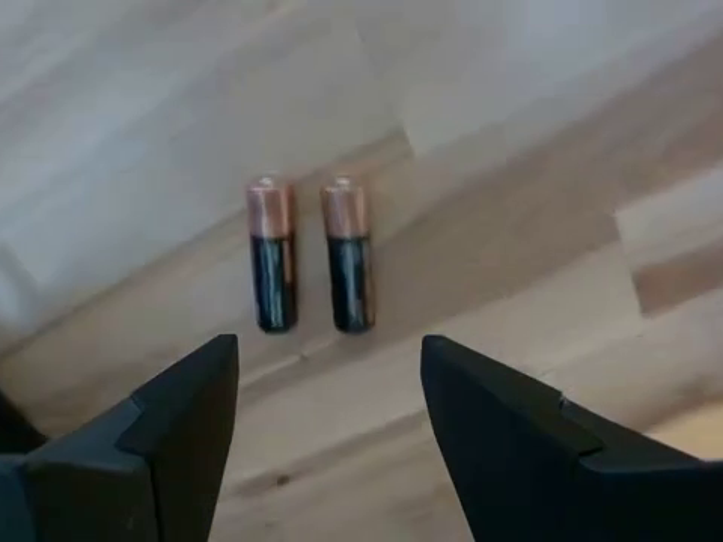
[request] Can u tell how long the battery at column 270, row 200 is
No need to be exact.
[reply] About 5 centimeters
